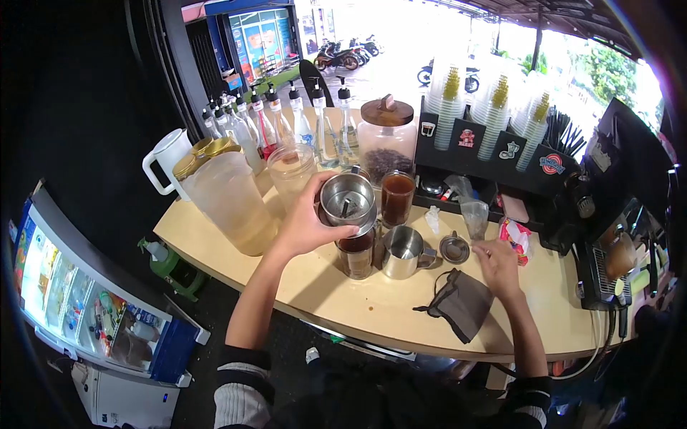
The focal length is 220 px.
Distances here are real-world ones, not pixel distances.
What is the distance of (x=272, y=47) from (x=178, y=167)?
8727mm

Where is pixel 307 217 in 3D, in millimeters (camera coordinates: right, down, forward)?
(-53, -6, 286)

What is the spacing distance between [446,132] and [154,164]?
2.864ft

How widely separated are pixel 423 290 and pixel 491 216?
0.257 meters

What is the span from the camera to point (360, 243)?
1.282ft

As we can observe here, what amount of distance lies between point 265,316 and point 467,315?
36.7 cm

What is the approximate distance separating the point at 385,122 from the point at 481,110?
0.218 m

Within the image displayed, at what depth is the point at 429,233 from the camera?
0.489 metres

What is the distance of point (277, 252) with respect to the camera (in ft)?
0.928

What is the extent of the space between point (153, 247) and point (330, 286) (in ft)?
4.762

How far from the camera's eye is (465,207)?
17.06 inches

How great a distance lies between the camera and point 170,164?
543 millimetres

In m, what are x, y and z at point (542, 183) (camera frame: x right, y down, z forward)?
(0.552, -0.107, 0.434)

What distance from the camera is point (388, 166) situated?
0.551m

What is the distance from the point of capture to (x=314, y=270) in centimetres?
46.3

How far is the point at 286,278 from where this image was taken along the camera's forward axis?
459 mm

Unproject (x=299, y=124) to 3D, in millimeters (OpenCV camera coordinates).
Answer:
(-143, -283, 588)

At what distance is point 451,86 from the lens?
1.093 feet
